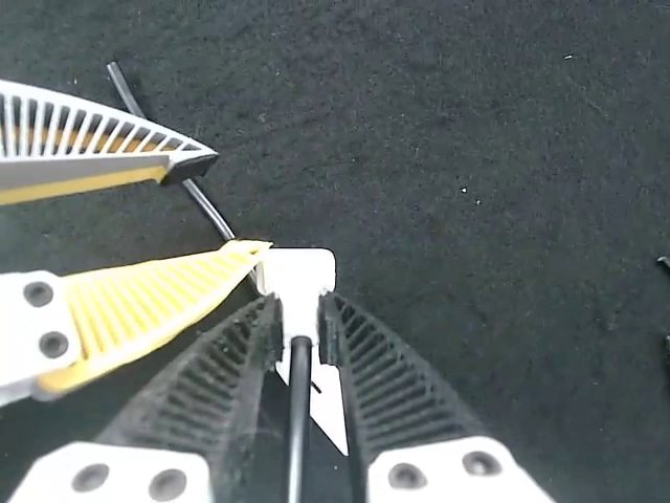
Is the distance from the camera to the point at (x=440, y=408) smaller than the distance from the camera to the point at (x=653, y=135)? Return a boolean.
true
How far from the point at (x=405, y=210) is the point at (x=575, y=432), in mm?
128 mm
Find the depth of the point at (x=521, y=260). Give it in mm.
223 mm
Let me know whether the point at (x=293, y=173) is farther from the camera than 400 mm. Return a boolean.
false
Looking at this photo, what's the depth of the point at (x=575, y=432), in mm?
219 mm
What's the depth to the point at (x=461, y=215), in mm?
220 mm
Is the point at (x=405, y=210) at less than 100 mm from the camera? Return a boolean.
false
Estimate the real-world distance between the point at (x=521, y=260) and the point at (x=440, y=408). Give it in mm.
155 mm
